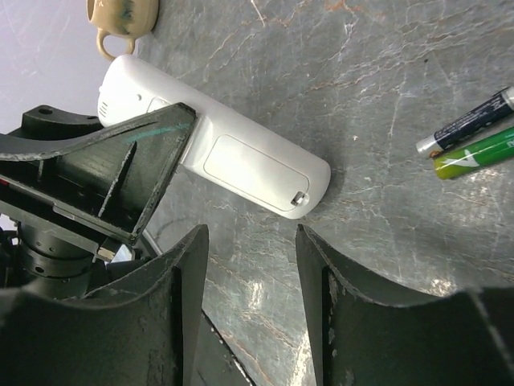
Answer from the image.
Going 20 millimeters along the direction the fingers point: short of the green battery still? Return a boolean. False
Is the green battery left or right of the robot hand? Right
